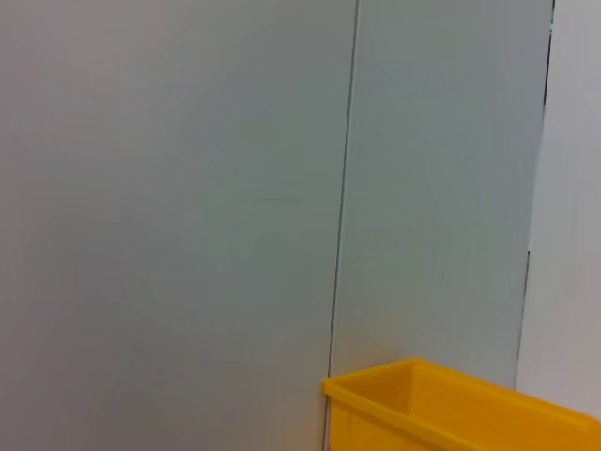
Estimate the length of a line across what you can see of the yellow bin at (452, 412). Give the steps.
Physical size ~ 19.5 cm
Edge pixels: (328, 404), (554, 404)
Apparent size = 554 - 328 = 226 px
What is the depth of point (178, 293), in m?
0.39
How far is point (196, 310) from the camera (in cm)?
40.4
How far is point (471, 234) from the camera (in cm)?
66.6
